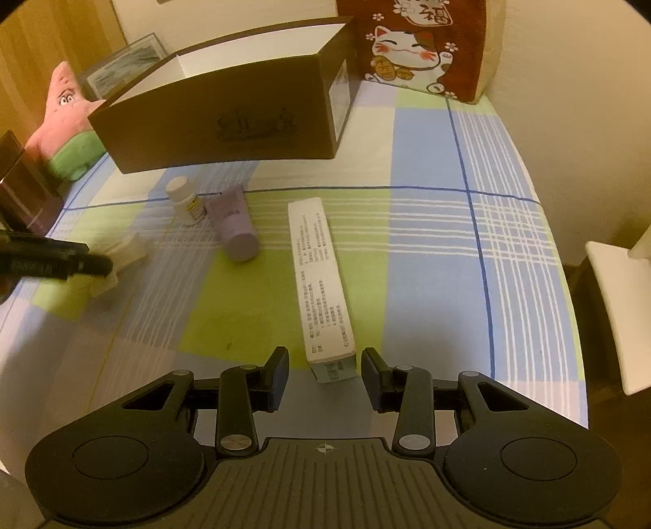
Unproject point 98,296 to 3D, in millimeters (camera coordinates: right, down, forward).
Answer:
(-236, 15, 252)

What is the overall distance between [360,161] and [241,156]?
13.8 centimetres

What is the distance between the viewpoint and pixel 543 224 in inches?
8.96

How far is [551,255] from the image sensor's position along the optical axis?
0.685ft

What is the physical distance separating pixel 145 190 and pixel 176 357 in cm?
25.4

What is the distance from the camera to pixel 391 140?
1.028ft

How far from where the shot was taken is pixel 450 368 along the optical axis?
177 millimetres

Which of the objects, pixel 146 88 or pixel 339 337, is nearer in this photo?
pixel 339 337

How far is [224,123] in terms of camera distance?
0.28 m

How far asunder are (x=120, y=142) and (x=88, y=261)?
210 millimetres

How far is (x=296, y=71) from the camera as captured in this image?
221 millimetres

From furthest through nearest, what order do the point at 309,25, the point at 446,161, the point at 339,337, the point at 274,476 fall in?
the point at 309,25 > the point at 446,161 > the point at 339,337 > the point at 274,476

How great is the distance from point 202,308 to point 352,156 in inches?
8.42

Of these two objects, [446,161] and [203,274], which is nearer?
[203,274]

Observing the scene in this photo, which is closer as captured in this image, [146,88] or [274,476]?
[274,476]

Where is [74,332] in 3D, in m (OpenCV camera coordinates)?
(-0.259, 0.052, 0.233)

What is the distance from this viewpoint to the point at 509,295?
197 millimetres

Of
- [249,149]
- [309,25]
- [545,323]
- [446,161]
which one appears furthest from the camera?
[309,25]

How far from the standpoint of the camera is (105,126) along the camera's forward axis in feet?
0.97

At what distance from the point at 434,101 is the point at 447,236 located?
262 mm

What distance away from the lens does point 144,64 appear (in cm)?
48.4

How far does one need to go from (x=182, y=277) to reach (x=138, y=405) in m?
0.20

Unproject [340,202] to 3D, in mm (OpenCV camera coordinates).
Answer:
(14, -71, 269)
